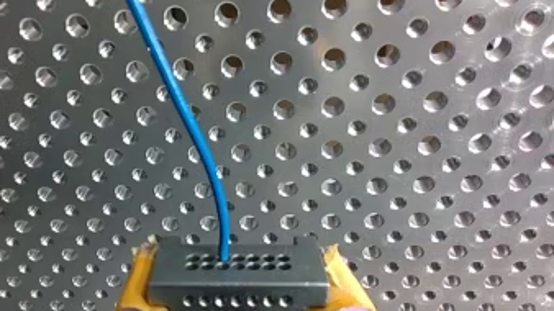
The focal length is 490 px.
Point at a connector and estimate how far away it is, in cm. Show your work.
Location: (236, 288)
Edge pixels: (151, 276), (326, 276)
Apparent size = 326 - 151 = 175 px
Physical size ≈ 4.1 cm
Distance = focal length * physical size / apparent size = 490 * 4.1 / 175 = 11.5 cm
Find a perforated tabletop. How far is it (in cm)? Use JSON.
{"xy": [412, 153], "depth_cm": 21.4}
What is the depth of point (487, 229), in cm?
23.3
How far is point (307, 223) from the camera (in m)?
0.242
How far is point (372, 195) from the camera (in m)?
0.228
